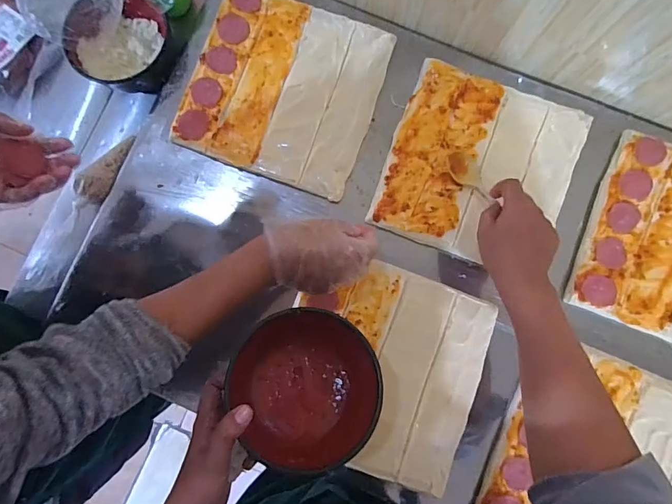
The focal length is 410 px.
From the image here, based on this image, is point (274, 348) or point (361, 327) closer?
point (274, 348)

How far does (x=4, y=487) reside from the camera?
263mm

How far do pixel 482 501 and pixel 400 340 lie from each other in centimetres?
21.6

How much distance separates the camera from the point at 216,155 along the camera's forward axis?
55.1 cm

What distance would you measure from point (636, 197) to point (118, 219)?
0.69 m

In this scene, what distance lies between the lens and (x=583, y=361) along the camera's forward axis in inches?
15.15

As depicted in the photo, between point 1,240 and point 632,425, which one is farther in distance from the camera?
point 1,240

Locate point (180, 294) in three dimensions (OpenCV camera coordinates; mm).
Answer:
(-140, 38, 364)

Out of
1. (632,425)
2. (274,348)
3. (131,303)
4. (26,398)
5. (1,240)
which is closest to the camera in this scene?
(26,398)

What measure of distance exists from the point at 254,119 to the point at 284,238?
224mm

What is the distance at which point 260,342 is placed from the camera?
440 mm

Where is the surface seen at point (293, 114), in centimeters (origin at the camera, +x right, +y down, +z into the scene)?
(-5.8, -18.9, 55.4)

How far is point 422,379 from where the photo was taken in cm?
52.3

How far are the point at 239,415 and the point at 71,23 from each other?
55.5 cm

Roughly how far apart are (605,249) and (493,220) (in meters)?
0.20

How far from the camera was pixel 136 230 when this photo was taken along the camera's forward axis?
552mm

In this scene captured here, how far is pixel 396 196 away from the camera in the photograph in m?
0.55

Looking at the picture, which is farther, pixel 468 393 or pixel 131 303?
pixel 468 393

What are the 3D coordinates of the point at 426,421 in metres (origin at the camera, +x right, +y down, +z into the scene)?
(0.113, 0.211, 0.512)

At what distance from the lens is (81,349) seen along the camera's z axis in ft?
1.03

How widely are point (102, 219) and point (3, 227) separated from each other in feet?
3.98

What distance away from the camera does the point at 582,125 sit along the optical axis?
0.55 m

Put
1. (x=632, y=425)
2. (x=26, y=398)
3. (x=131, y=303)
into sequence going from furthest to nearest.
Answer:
(x=632, y=425) > (x=131, y=303) > (x=26, y=398)
